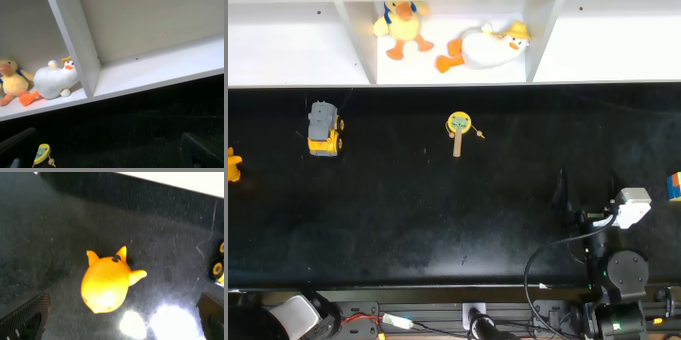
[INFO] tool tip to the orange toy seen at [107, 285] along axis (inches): 3
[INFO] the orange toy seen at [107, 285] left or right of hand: left
